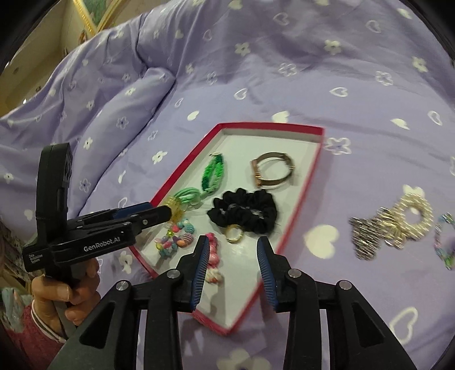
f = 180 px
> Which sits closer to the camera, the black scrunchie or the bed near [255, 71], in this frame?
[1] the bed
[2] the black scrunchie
2
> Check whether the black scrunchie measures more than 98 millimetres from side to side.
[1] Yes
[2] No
2
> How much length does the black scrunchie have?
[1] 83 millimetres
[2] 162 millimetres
1
